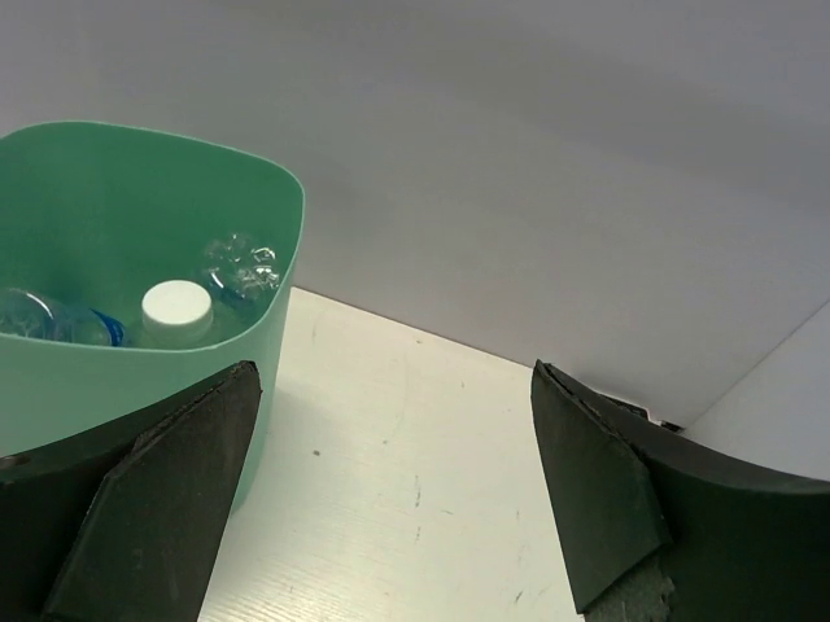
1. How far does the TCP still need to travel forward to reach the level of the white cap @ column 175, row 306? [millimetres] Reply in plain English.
The axial distance from the jaws to the white cap @ column 175, row 306 is 117 millimetres.
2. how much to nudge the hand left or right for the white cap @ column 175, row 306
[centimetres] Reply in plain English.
The horizontal offset in the image from the tool tip to the white cap @ column 175, row 306 is 14.0 centimetres left.
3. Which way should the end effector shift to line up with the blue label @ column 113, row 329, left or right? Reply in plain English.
Relative to the end effector, the blue label @ column 113, row 329 falls on the left.
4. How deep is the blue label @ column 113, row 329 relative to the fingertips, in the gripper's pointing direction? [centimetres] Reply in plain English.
Along the gripper's pointing direction, the blue label @ column 113, row 329 lies ahead of the fingertips by 18.1 centimetres.
